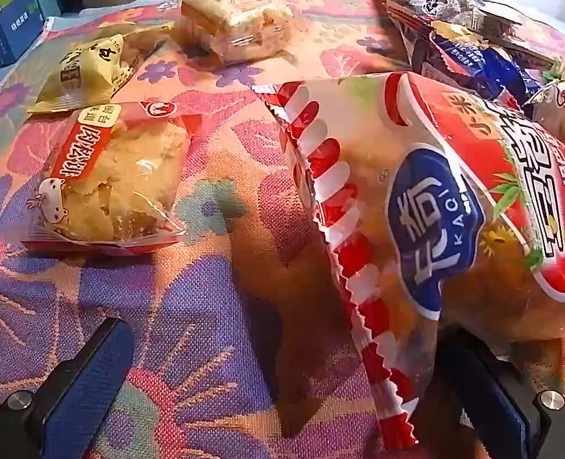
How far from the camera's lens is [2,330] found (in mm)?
103

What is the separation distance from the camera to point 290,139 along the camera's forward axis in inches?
3.99

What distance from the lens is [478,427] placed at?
7.5cm

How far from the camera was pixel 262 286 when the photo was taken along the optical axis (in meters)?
0.12

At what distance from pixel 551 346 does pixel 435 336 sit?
0.286 feet

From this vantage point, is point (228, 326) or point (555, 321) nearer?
point (555, 321)

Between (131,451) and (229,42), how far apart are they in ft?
0.65

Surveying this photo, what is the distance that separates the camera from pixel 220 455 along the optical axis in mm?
87

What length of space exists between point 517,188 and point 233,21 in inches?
6.75

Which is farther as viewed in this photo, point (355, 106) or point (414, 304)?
point (355, 106)

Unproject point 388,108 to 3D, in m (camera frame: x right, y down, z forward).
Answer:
(0.025, -0.029, 0.080)

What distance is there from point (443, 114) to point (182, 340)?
0.321ft

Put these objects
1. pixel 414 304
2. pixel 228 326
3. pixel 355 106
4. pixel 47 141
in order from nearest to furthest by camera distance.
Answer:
pixel 414 304 → pixel 355 106 → pixel 228 326 → pixel 47 141

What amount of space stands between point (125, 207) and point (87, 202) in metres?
0.01

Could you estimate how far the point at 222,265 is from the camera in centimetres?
12.3

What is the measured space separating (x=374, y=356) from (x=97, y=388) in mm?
72

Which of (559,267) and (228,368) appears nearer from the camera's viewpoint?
(559,267)

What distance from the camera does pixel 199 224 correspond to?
0.13 m

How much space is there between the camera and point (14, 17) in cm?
23.6

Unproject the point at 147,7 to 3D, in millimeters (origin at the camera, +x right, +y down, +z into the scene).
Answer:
(-118, -194, 253)

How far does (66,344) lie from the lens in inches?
4.06

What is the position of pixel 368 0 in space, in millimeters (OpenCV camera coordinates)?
(73, -191, 249)

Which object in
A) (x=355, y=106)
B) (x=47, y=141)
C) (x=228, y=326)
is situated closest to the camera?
(x=355, y=106)
